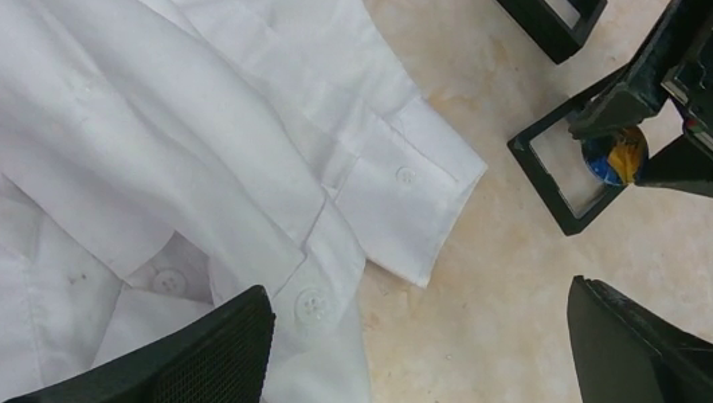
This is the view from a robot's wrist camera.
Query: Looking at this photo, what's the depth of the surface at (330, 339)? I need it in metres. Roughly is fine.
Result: 0.21
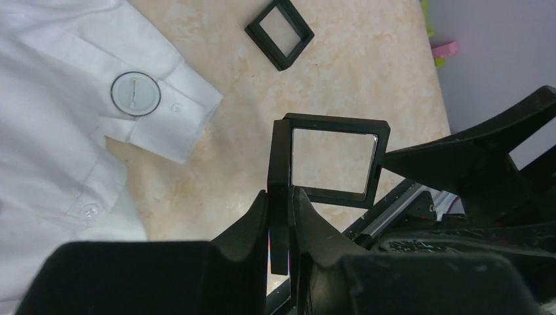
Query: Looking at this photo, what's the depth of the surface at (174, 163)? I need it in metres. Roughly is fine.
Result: 0.30
